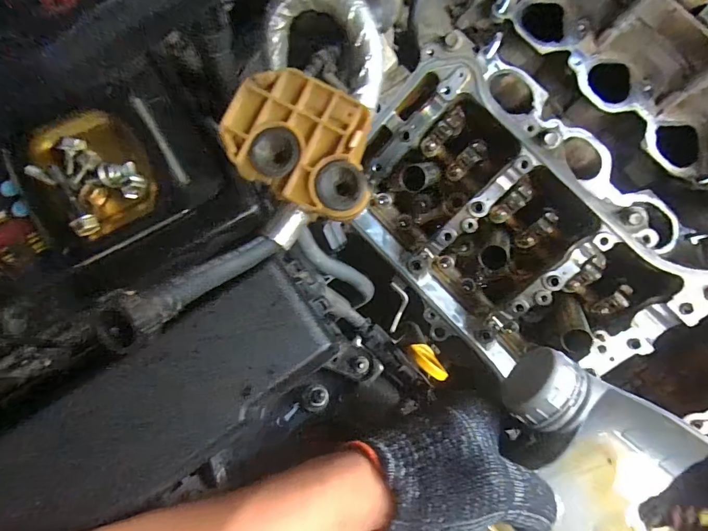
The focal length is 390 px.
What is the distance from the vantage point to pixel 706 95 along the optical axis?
1.464 ft

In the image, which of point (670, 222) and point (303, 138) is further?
point (670, 222)

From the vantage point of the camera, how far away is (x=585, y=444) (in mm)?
312

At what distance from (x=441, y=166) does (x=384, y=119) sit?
3.31 inches

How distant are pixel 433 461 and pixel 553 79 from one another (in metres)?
0.51

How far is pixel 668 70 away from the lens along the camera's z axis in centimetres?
44.4

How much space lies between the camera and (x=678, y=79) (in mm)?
442

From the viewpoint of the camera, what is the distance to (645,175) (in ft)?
1.62

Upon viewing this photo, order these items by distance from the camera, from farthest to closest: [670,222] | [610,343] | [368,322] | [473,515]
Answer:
[670,222] → [610,343] → [368,322] → [473,515]

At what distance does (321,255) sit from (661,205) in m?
0.39

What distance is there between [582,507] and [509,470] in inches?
5.75

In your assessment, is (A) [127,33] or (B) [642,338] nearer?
(A) [127,33]

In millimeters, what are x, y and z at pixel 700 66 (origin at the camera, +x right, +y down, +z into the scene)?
(371, -213, 422)

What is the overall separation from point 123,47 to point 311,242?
0.16 m

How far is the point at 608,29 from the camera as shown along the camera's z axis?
454 mm

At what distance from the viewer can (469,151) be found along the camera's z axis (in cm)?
41.8

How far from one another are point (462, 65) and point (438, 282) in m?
0.23

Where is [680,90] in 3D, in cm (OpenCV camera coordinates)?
(36.9, -19.7, 44.6)

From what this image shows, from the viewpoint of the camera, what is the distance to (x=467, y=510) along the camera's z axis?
0.21m

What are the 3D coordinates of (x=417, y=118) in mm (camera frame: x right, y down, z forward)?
(64, -149, 401)

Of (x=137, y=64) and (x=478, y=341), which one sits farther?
(x=478, y=341)

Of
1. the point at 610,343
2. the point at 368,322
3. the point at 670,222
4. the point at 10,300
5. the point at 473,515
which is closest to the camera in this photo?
the point at 10,300

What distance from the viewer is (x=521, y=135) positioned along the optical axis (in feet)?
1.25
